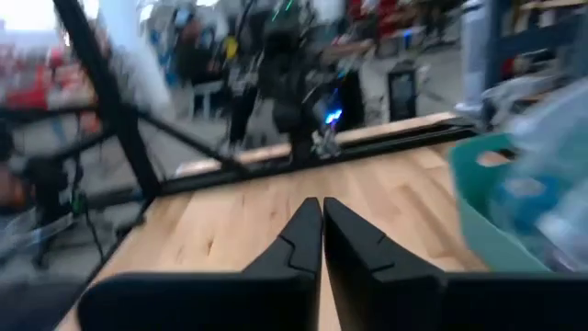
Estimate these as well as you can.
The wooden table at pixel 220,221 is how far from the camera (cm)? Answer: 55.0 cm
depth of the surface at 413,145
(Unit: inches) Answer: 25.9 in
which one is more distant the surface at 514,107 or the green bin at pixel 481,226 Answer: The surface at 514,107
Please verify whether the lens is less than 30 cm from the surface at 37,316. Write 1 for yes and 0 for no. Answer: 0
